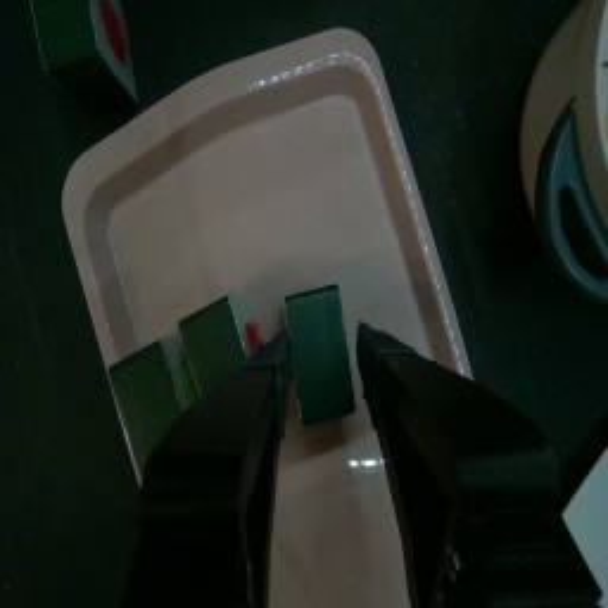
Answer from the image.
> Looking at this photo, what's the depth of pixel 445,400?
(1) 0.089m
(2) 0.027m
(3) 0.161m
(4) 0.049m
(1)
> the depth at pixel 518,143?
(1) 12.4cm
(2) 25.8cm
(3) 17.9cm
(3)
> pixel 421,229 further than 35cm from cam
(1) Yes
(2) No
(2)
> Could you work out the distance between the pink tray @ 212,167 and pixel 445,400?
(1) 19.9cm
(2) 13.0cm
(2)
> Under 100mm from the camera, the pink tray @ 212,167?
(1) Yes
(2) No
(2)
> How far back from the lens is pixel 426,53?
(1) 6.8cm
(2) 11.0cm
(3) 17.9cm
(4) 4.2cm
(3)
